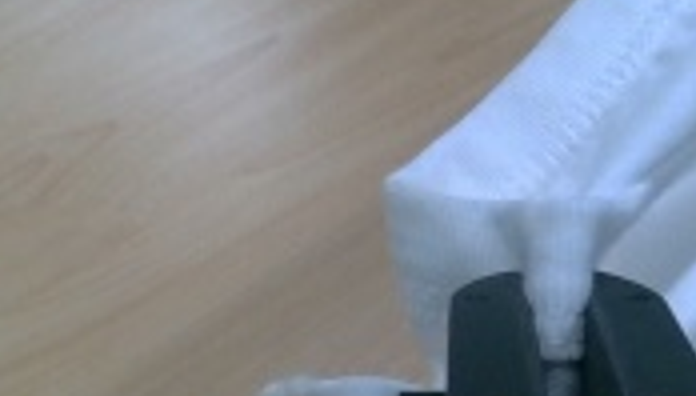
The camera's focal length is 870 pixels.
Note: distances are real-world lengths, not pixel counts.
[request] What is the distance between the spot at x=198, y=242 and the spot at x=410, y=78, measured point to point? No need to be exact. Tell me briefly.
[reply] The distance is about 10 cm.
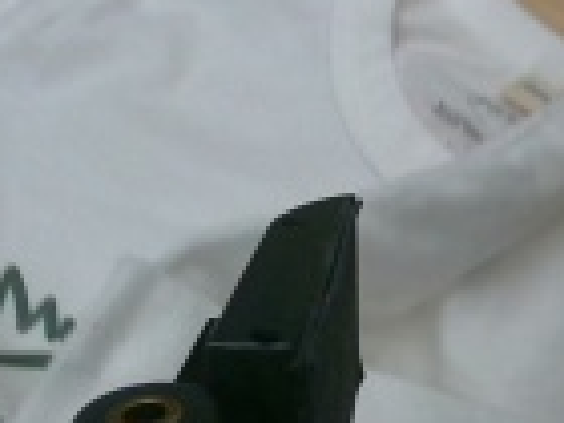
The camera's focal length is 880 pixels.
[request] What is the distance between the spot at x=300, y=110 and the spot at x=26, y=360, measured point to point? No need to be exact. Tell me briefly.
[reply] The distance is about 9 cm.
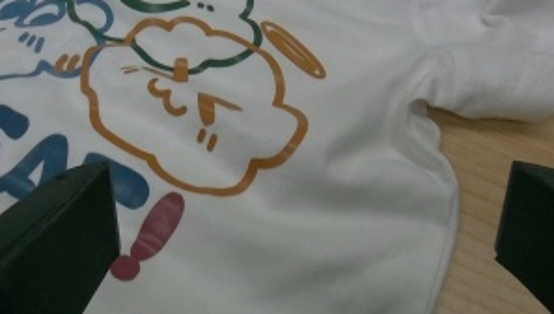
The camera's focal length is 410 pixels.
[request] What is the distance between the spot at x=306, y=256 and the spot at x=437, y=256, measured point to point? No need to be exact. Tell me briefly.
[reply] The distance is about 5 cm.
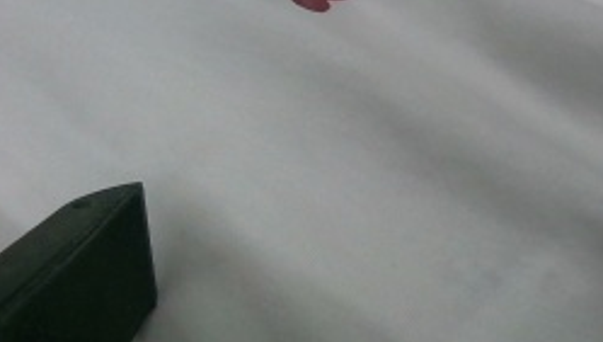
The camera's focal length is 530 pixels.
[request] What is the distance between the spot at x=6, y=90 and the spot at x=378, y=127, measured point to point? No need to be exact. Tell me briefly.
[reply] The distance is about 9 cm.
